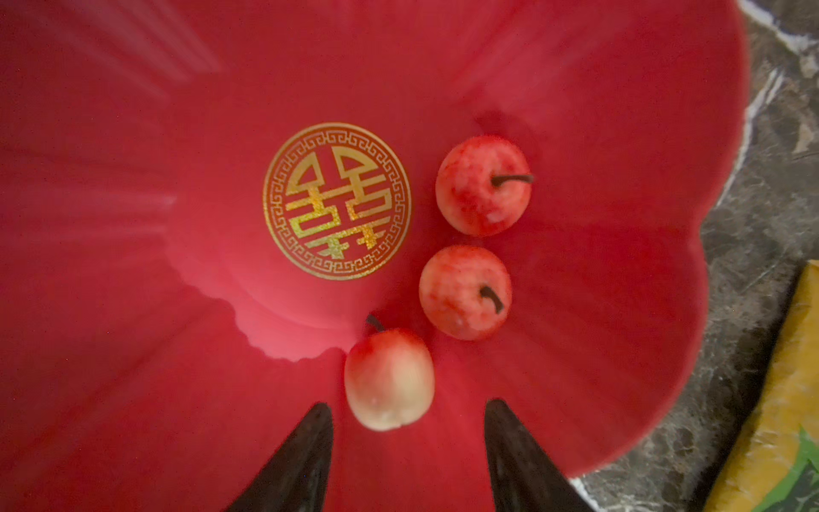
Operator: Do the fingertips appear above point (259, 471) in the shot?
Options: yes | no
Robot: yes
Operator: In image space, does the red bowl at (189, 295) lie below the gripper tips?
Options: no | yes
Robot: no
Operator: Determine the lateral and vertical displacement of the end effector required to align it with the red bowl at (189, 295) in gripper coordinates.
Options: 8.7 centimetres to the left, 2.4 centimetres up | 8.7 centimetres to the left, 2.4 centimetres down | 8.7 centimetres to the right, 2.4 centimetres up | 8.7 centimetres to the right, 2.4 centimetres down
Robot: 8.7 centimetres to the left, 2.4 centimetres up
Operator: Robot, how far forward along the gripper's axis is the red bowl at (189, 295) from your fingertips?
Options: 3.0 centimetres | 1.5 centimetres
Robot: 3.0 centimetres
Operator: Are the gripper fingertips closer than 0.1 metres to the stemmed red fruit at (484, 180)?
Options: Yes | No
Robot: Yes
